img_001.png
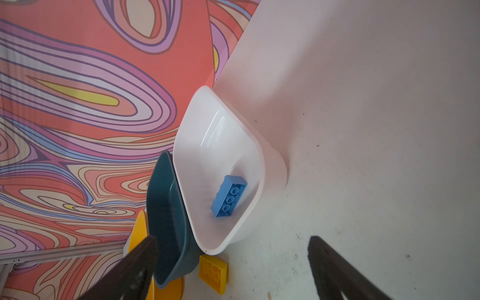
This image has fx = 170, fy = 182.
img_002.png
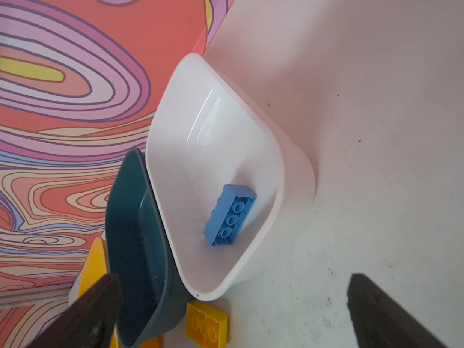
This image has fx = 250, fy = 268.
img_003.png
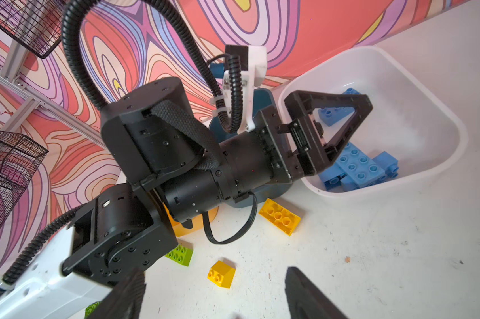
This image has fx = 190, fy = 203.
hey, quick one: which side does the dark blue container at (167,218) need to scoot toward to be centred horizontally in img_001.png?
right

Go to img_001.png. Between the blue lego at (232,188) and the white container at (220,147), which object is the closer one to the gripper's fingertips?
the blue lego

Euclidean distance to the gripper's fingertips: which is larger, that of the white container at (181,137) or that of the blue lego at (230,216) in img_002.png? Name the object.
the white container

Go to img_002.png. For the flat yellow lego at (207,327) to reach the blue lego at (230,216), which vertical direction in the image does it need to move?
up

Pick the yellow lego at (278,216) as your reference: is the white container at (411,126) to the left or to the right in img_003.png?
right

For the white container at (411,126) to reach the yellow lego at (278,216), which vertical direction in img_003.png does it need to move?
down

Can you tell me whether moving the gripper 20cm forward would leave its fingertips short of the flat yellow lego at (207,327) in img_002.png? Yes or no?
no

